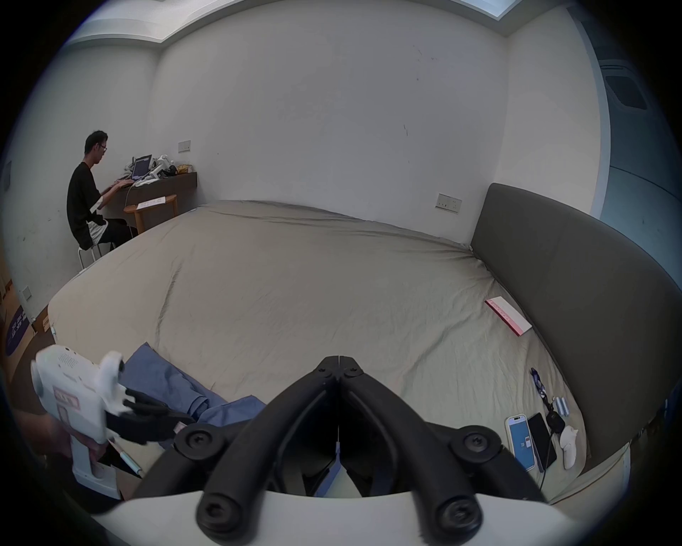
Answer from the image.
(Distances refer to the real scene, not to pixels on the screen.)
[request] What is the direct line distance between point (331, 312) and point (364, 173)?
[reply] 1015 millimeters.
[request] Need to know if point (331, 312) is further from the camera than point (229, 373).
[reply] Yes.
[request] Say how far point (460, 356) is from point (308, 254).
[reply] 643 millimeters.
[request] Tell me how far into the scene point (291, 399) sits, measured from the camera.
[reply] 67 millimeters.
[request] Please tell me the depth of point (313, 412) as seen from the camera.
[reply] 65 millimeters.
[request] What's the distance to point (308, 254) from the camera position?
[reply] 800 millimeters.
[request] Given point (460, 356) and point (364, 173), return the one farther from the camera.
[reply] Point (364, 173).
